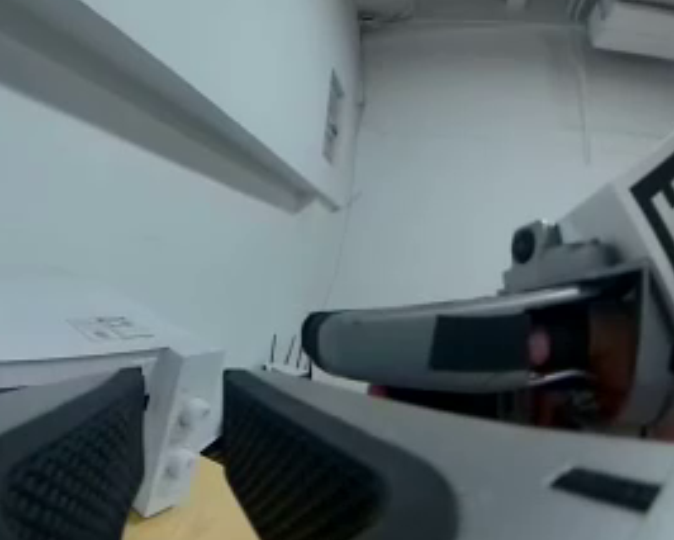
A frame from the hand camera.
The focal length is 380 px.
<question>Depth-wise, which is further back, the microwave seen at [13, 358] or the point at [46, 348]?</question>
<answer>point at [46, 348]</answer>
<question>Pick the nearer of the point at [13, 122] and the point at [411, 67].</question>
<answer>point at [13, 122]</answer>
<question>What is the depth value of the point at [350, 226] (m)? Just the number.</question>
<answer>3.21</answer>
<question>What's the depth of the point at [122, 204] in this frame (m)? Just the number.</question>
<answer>0.90</answer>
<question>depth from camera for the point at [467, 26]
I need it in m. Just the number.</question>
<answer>3.12</answer>
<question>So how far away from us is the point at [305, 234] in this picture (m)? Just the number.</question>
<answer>2.71</answer>
